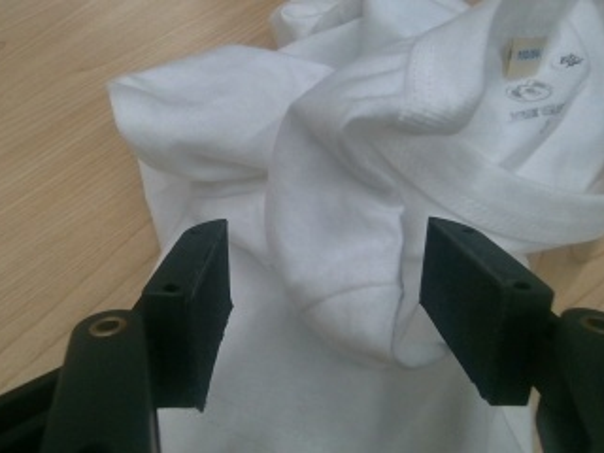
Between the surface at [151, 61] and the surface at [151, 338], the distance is 177mm.
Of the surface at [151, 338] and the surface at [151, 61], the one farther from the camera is the surface at [151, 61].
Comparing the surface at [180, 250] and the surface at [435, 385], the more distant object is the surface at [435, 385].
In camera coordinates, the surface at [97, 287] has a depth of 150mm.
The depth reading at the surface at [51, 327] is 143mm.
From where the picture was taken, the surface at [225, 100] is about 154mm away.
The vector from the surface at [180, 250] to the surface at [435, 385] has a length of 88mm.
